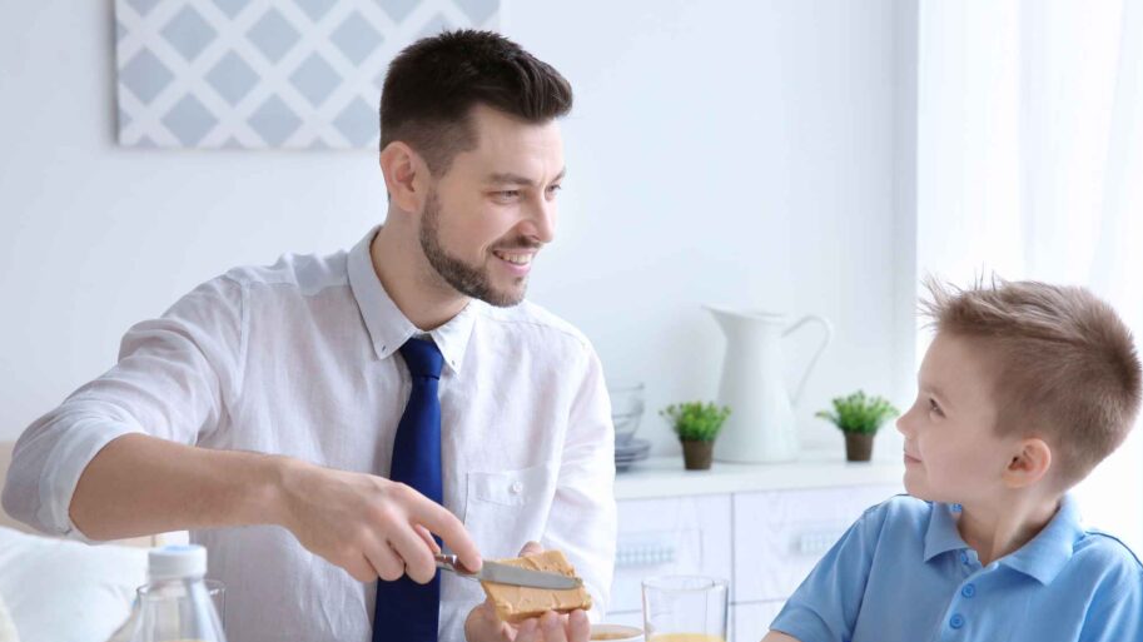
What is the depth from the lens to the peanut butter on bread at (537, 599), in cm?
154.0
